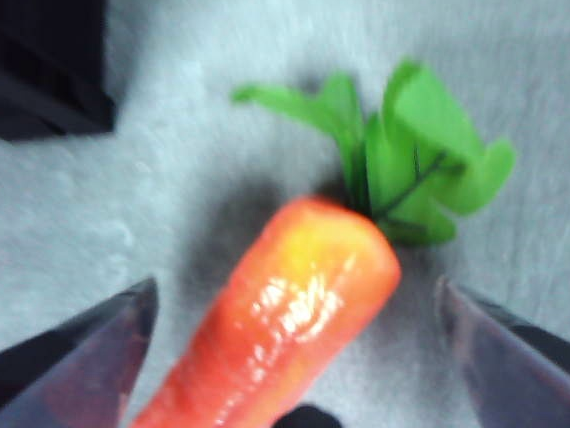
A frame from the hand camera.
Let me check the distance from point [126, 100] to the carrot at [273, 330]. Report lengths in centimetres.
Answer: 11.2 cm
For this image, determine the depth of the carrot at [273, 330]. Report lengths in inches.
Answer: 4.6 in
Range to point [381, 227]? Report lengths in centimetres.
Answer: 13.1 cm
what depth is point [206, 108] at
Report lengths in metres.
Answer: 0.169 m
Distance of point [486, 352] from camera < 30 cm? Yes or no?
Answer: Yes
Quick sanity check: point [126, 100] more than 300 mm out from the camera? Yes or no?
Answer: No
